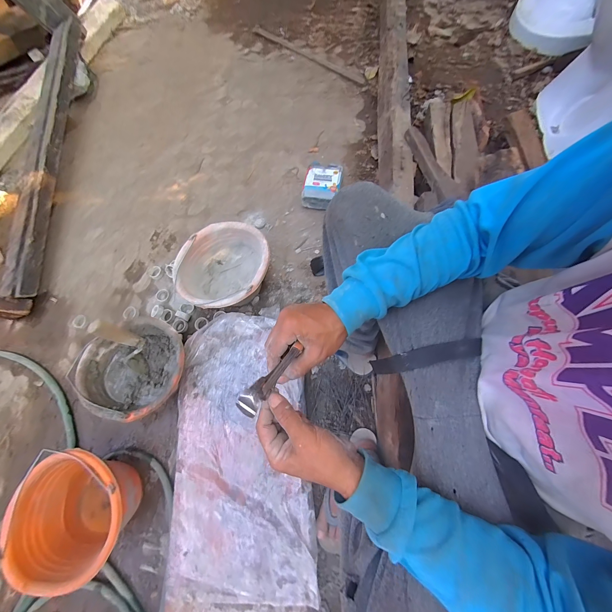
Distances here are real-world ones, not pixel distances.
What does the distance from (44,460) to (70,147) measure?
3.780 feet

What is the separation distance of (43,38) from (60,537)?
191.7cm

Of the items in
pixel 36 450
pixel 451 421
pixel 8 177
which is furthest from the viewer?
pixel 8 177

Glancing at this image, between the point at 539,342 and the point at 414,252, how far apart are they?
0.540 feet

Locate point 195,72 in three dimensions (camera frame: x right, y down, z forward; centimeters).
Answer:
(-48.0, -102.1, 115.9)

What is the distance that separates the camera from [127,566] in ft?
2.14

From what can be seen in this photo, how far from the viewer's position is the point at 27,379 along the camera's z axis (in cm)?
80.4

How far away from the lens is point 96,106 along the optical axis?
112.6 cm

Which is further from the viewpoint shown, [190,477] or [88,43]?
[88,43]

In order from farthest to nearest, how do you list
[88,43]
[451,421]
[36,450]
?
[88,43] → [36,450] → [451,421]

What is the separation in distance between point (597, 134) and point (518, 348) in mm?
213

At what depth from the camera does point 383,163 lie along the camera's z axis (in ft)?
2.88

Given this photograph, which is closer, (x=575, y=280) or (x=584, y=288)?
(x=584, y=288)

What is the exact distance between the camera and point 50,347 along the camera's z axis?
2.738 ft

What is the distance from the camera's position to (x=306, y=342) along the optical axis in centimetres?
31.5

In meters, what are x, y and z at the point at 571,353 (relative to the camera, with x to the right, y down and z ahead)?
(0.245, 0.044, 0.246)

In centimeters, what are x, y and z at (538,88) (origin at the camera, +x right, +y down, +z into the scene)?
(86.1, -80.4, 98.1)

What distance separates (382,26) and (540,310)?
1433 mm

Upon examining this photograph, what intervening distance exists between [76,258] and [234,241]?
1.935 feet

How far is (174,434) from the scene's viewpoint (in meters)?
0.75

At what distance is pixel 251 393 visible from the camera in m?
0.25

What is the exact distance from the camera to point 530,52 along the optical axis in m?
1.00

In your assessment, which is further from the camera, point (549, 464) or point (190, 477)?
point (190, 477)
